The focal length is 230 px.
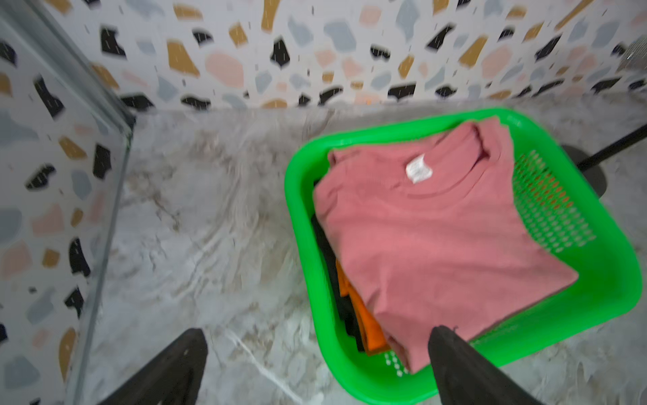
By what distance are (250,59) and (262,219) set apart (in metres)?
0.237

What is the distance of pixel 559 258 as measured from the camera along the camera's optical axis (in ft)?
0.985

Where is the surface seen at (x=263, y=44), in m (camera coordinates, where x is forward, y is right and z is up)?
(0.340, -0.085, 0.232)

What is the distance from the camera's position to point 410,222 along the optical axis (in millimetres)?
278

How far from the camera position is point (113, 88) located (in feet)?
1.181

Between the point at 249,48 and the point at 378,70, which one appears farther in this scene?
the point at 378,70

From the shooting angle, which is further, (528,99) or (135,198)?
(528,99)

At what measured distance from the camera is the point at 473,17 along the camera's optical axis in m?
0.355

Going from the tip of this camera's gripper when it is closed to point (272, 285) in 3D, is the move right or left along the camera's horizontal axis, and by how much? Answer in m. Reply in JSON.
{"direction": "left", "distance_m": 0.064}

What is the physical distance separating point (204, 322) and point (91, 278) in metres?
0.165

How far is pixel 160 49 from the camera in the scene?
12.73 inches

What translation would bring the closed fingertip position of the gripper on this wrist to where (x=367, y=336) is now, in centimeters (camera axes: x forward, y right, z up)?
(14.1, 5.0, -7.5)

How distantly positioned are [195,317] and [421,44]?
0.513 meters

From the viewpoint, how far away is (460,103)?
1.544ft

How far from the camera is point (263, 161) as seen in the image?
1.222ft

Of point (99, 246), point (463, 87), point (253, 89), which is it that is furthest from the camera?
point (463, 87)

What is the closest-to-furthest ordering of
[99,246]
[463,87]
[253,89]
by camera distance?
[99,246], [253,89], [463,87]

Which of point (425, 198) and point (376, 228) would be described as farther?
point (425, 198)

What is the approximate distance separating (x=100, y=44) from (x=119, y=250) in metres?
0.263

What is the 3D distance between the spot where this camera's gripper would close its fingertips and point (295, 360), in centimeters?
21.7

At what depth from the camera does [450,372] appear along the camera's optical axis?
3.19 inches

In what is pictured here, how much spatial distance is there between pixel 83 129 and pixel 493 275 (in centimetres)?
60.4

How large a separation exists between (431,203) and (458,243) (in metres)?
0.054

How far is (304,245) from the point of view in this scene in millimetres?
230

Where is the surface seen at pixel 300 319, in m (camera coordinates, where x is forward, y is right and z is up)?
(0.290, -0.025, -0.133)

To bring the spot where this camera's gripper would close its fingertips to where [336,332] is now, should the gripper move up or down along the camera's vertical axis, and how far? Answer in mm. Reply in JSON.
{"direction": "down", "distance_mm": 54}

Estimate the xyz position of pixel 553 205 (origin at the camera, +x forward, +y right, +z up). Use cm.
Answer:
(30.3, 31.3, 0.4)
